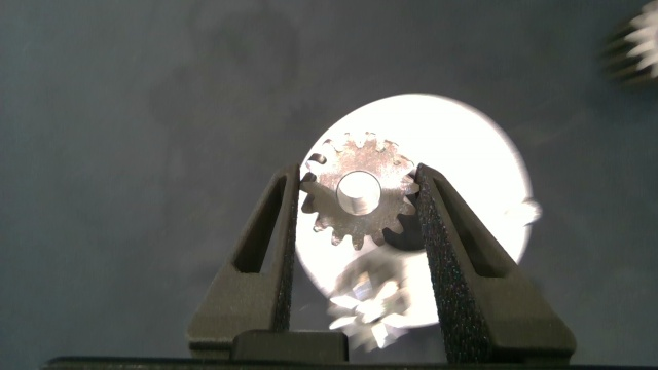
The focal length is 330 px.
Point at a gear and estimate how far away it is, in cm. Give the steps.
Position in the image: (358, 195)
Opposite edges: (308, 193), (418, 188)
Apparent span = sqrt((418 - 308)^2 + (193 - 188)^2) = 110 px
Physical span ≈ 3.8 cm
Depth = focal length * physical span / apparent span = 330 * 3.8 / 110 = 11.4 cm
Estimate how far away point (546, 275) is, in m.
0.205
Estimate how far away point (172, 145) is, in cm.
21.3
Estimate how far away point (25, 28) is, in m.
0.217
